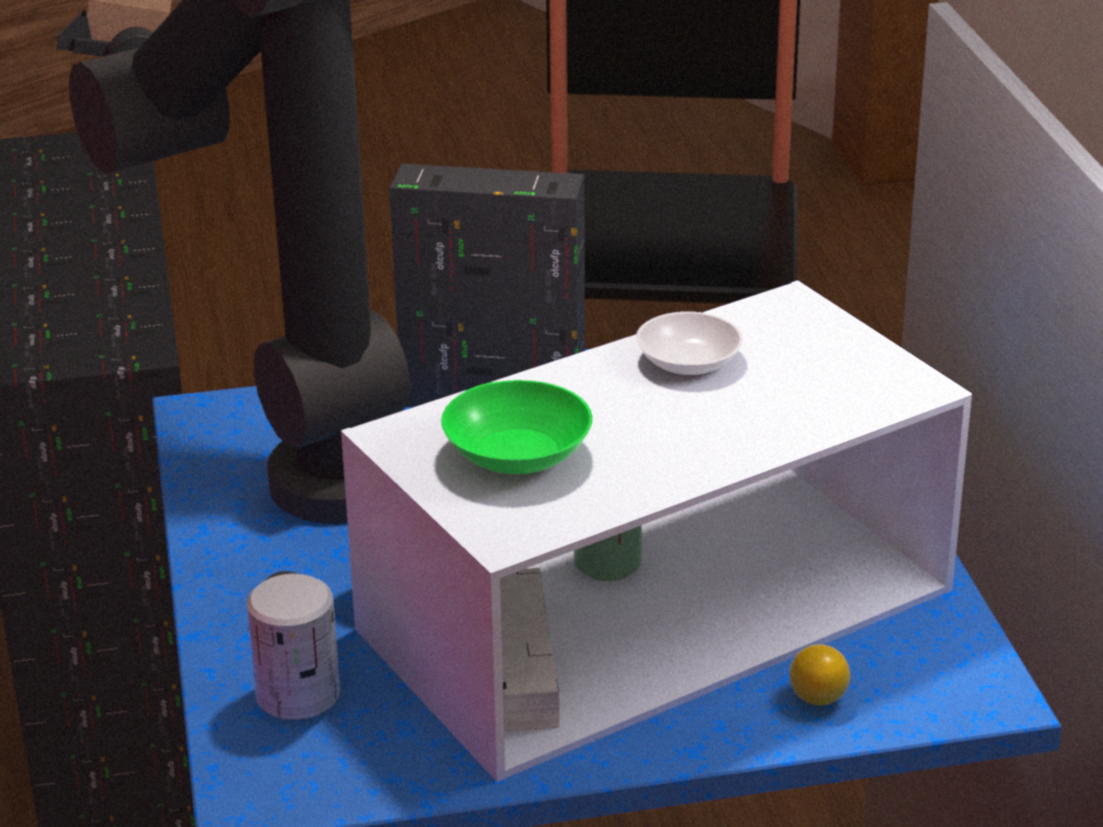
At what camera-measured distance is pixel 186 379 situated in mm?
4282

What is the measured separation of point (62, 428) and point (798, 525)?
1.057 meters

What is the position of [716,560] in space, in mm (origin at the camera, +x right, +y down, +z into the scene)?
(157, 141, 2181)

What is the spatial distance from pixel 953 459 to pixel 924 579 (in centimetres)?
13.9

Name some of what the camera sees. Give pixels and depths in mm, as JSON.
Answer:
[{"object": "bowl", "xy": [689, 342], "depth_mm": 2111}, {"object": "box", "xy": [485, 273], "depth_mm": 2340}]

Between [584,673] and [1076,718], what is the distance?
527 millimetres

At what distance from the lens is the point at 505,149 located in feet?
16.809

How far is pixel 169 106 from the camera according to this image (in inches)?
83.41

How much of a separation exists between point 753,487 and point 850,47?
2.801 meters

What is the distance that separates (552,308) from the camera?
92.48 inches

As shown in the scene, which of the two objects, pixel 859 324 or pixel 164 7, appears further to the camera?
pixel 164 7

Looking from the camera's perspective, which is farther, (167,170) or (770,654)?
(167,170)

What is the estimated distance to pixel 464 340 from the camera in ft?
7.827

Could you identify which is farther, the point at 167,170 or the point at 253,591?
the point at 167,170

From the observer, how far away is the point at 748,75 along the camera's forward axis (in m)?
3.834

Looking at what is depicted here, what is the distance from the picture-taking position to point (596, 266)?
12.028 ft

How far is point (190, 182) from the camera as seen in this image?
4.997m

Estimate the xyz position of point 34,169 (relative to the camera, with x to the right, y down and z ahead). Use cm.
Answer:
(-74.9, -35.4, 331.6)
